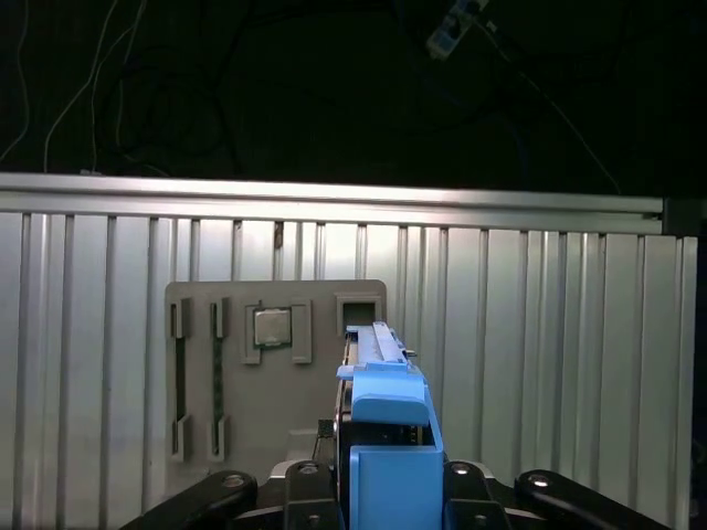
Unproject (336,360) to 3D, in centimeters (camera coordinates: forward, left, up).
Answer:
(41.3, 1.6, -8.5)

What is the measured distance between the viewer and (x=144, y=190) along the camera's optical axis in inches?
16.25

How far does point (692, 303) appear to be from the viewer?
17.12 inches

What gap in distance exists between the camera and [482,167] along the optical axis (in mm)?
1308

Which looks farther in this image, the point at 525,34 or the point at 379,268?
the point at 525,34

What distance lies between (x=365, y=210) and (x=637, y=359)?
31.2cm

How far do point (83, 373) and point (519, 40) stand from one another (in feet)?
4.650

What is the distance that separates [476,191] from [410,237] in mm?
79

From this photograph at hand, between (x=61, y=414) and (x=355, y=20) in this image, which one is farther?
(x=355, y=20)

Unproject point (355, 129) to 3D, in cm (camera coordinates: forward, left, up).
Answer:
(129.0, -0.5, 41.8)

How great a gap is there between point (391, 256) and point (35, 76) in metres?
1.408

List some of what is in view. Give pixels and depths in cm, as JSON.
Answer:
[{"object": "processor chip", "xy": [271, 328], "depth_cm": 40.3}, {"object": "ribbed metal table", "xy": [552, 363], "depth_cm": 43.1}, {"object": "grey parts tray", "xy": [275, 363], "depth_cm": 41.1}, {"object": "disk", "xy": [381, 425], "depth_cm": 11.9}]

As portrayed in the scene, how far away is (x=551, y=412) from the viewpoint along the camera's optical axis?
0.430 meters

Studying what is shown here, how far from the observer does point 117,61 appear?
4.175 ft

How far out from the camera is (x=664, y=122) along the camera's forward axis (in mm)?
1329

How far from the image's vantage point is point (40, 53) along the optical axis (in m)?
1.275

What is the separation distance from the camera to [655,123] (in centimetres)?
132.8

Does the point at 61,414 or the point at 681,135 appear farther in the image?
the point at 681,135
